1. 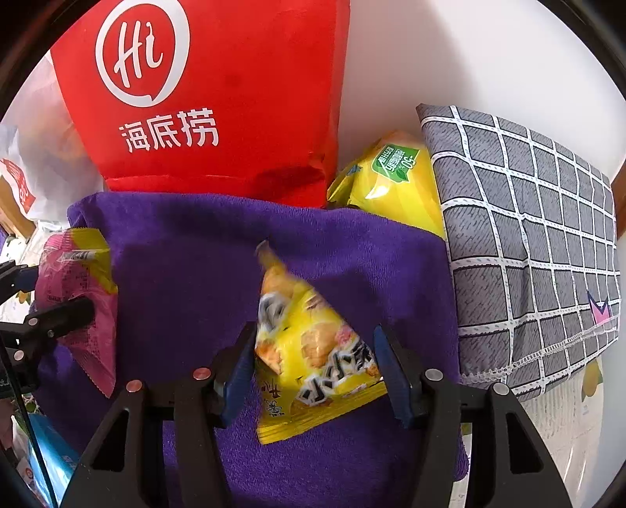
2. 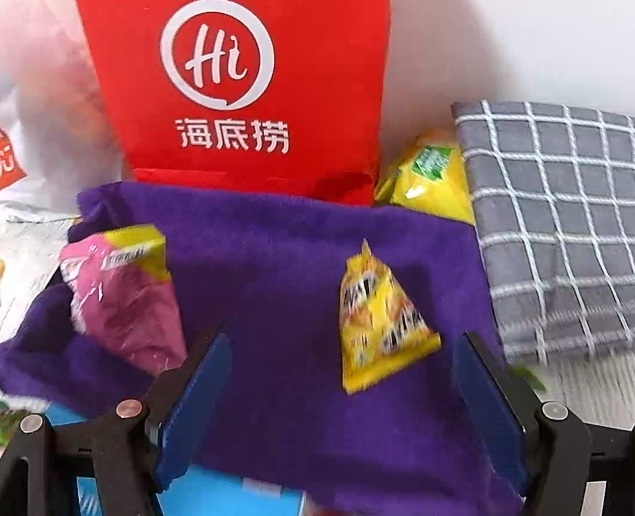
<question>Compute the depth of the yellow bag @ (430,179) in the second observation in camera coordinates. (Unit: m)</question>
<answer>0.287</answer>
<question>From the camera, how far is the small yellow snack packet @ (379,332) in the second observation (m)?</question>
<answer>0.216</answer>
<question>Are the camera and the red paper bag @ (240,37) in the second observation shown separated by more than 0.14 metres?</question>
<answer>Yes</answer>
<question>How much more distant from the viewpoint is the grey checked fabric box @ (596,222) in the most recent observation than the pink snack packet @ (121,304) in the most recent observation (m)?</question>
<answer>0.044</answer>
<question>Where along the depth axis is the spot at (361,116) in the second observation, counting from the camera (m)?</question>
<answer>0.236</answer>
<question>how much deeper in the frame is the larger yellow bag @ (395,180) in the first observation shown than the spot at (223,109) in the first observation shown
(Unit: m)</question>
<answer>0.050</answer>
